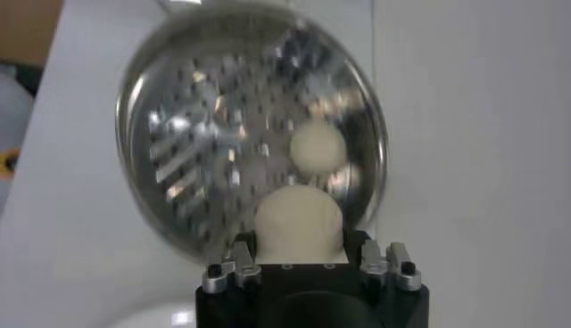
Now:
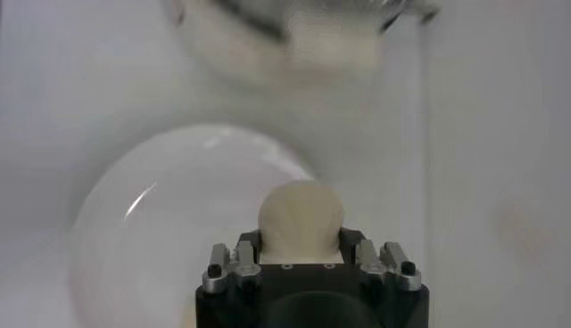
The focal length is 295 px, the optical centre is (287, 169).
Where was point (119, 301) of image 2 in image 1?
out of view
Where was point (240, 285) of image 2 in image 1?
on the gripper
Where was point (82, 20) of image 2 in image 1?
[74, 208]
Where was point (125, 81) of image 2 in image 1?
[103, 260]
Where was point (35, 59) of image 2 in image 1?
[26, 247]
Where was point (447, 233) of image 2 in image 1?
out of view
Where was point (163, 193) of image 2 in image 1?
out of view
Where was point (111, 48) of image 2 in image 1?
[95, 231]
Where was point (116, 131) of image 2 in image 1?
[87, 308]
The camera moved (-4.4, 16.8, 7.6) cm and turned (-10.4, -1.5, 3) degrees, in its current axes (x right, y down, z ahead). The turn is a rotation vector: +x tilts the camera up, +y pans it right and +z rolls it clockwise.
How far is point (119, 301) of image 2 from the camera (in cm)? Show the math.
Same point in image 1: out of view, so can't triangulate
Depth ≈ 32.6 cm
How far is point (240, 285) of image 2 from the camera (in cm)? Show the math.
Same point in image 1: it moves with the camera, so can't triangulate
Depth ≈ 14.4 cm
